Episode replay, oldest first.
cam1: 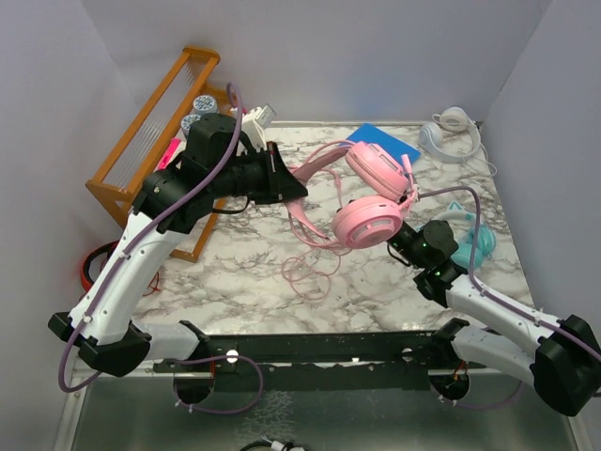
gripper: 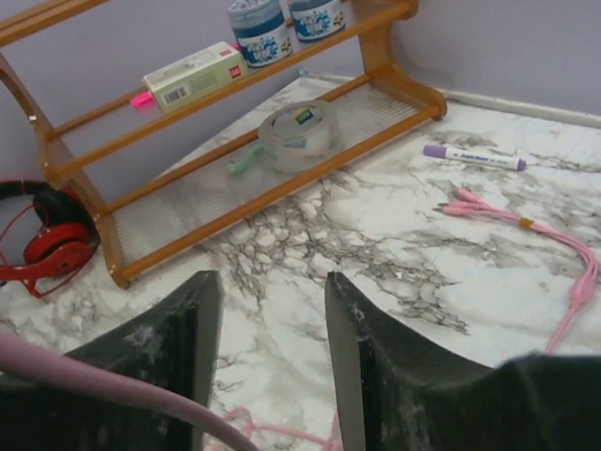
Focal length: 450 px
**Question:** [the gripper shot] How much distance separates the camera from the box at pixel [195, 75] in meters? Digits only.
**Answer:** 0.520

